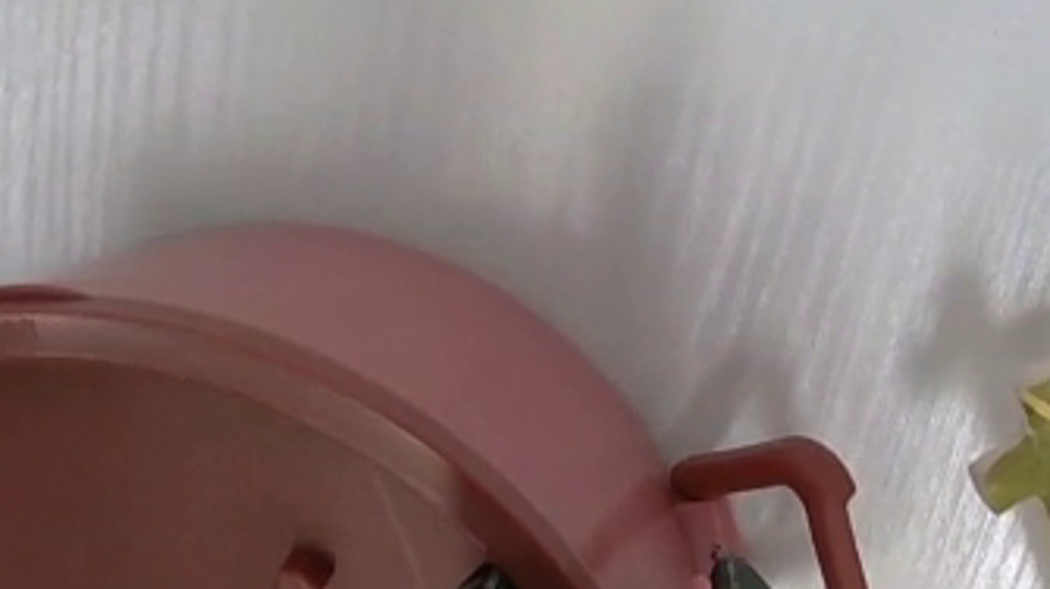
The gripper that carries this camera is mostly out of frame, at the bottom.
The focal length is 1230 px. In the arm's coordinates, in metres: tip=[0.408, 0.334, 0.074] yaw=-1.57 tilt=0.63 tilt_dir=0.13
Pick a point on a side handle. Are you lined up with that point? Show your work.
Side handle: pixel (800, 537)
Going straight down, the gripper lands at: (605, 577)
Error right in the image ≈ 0.027 m
Error up in the image ≈ -0.016 m, after correcting for the viewing angle (in raw pixels, the point is above the landing spot)
Image right, in the arm's axes = (cos(yaw), sin(yaw)) = (cos(-1.57), sin(-1.57)) = (0.001, -1.000)
Image up, in the arm's axes = (-sin(yaw), cos(yaw)) = (1.000, 0.001)
Move = error right · image right + error up · image up = 0.027 · (0.001, -1.000) + (-0.016) · (1.000, 0.001) = (-0.016, -0.027) m
New position = tip + move = (0.408, 0.334) + (-0.016, -0.027) = (0.392, 0.307) m
Distance to move = √((-0.016)² + (-0.027)²) = 0.031 m
Lined up (within 0.02 m)? 0.031 ≥ 0.02, so no
